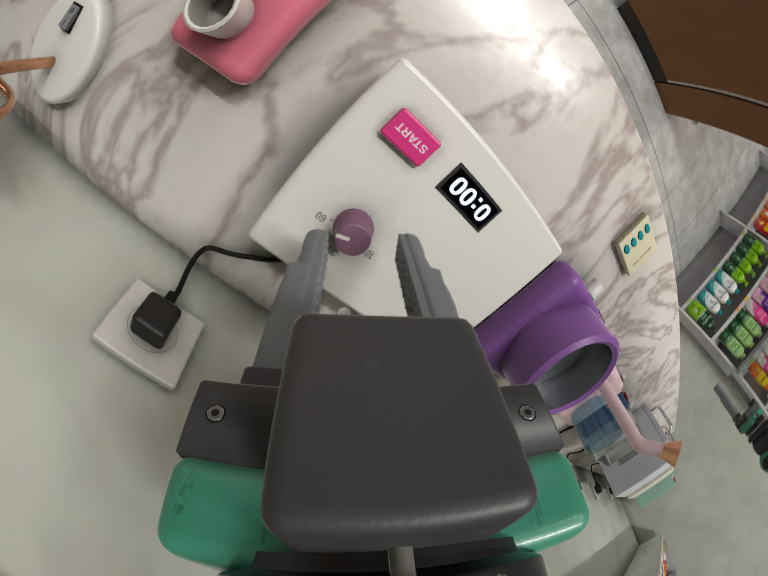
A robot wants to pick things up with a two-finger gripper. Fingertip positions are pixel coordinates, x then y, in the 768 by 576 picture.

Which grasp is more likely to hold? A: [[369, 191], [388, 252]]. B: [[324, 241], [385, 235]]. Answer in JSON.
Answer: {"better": "B", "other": "slips"}

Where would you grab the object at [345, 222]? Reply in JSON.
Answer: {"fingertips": [[320, 227], [387, 227]]}

